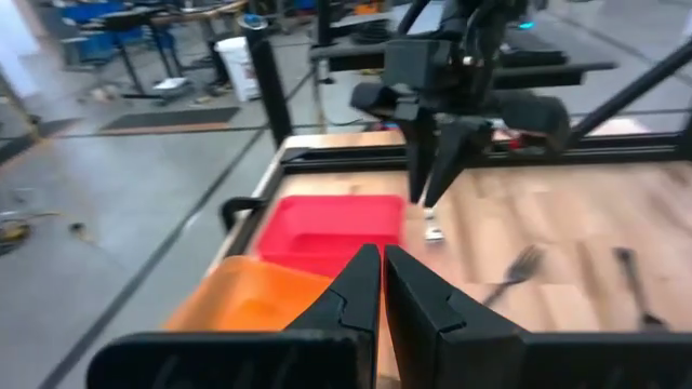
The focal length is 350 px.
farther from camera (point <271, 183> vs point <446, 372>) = point <271, 183>
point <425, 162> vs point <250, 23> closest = point <425, 162>
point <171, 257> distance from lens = 184.4 centimetres
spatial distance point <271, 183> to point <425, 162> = 39.7 centimetres
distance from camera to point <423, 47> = 23.6 centimetres
